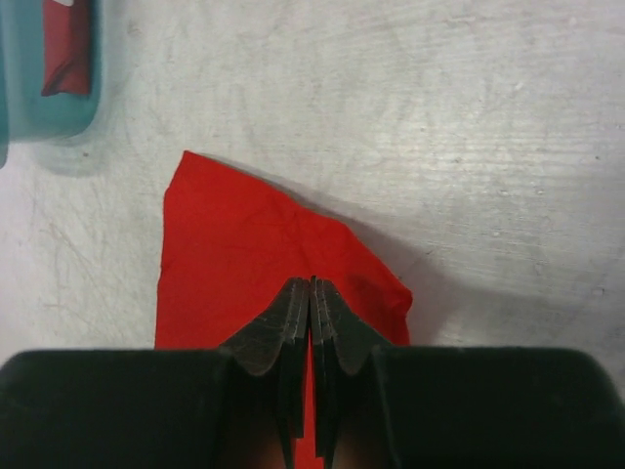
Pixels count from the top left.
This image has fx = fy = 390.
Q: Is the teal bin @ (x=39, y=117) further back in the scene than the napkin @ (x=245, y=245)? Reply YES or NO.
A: YES
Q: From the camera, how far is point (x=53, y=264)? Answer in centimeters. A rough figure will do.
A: 43 centimeters
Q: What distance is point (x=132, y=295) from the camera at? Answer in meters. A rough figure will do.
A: 0.33 meters
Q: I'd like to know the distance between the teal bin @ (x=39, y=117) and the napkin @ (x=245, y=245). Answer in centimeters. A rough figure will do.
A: 20 centimeters
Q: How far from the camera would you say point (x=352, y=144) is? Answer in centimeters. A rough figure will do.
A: 19 centimeters
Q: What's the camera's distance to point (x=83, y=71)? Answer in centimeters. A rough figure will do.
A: 32 centimeters
